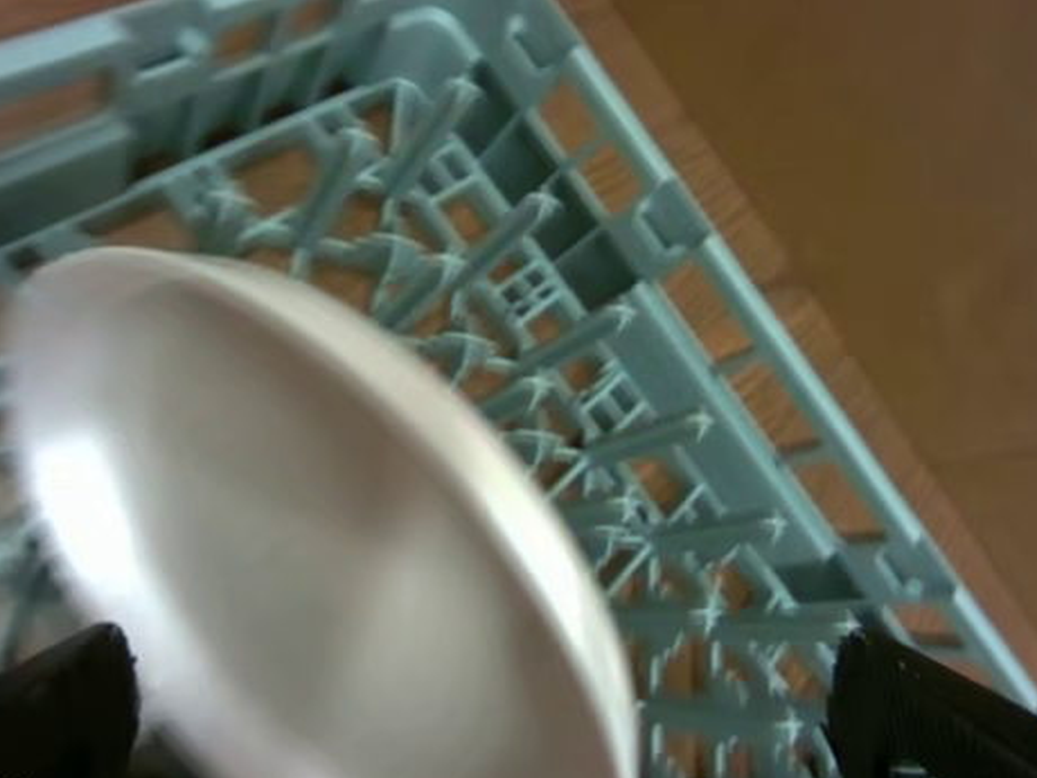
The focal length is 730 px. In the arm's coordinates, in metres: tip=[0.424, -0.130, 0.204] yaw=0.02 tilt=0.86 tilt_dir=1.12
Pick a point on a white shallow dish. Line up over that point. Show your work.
White shallow dish: at (314, 540)
Where the gripper would land: (275, 649)
Gap right in the picture ≈ -0.001 m
Gap up in the picture ≈ 0.025 m
Picture right, in the arm's axes = (cos(yaw), sin(yaw)) = (cos(0.02), sin(0.02)) = (1.000, 0.020)
Picture up, in the arm's axes = (-sin(yaw), cos(yaw)) = (-0.020, 1.000)
Move = gap right * picture right + gap up * picture up = -0.001 * (1.000, 0.020) + 0.025 * (-0.020, 1.000) = (-0.002, 0.025) m
Target = tip + move = (0.424, -0.130) + (-0.002, 0.025) = (0.422, -0.105) m
Length of the move = sqrt((-0.002)^2 + 0.025^2) = 0.025 m
Lined up before the move (within 0.02 m)? 0.025 >= 0.02, so no
